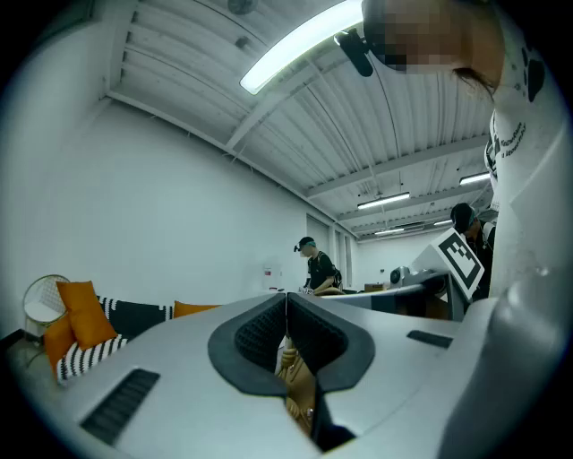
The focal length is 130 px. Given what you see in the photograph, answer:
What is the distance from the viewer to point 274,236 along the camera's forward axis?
236.6 centimetres

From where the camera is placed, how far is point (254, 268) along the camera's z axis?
1951 millimetres

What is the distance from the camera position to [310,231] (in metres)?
3.549

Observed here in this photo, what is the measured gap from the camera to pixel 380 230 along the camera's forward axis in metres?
4.438

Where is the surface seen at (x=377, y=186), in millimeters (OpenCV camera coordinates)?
(1833, -846, 2372)

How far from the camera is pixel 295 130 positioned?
5.418ft

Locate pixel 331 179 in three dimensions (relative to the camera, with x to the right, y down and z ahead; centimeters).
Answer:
(94.7, -102.9, 266.7)

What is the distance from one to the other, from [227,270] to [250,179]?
148.2 cm

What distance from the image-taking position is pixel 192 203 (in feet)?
4.750

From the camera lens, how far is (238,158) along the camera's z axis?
189.7 cm

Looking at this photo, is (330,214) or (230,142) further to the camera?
(330,214)

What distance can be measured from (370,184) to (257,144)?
8.105 feet

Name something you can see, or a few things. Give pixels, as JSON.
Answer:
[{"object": "sofa", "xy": [83, 359]}]

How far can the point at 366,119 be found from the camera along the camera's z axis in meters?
1.347

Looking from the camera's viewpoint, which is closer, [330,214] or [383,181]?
[383,181]

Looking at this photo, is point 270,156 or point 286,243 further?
point 286,243

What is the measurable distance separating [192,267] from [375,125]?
2.948 meters

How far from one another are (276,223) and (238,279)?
1170 mm
